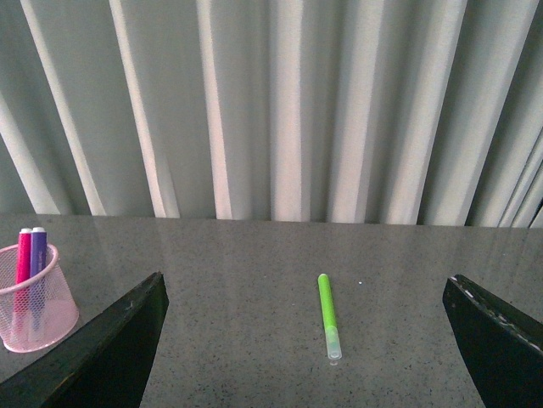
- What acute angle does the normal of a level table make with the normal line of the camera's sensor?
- ~62 deg
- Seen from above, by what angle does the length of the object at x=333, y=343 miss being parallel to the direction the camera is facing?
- ~1 deg
